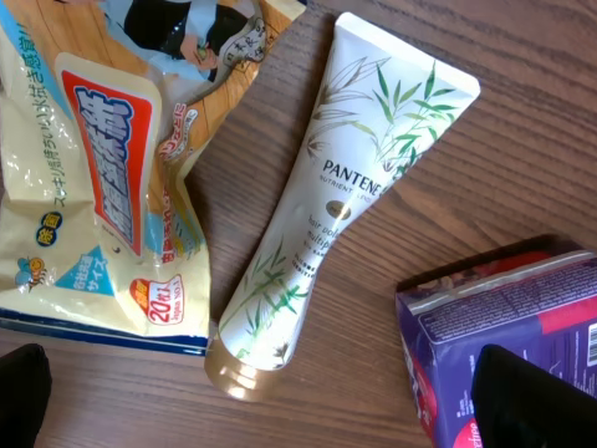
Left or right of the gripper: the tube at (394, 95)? right
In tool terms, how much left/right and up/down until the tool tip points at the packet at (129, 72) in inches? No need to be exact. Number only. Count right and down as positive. -2, -2
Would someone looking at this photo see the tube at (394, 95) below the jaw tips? no
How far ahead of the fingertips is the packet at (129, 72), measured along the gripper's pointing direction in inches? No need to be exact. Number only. 4
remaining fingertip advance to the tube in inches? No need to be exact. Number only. 5
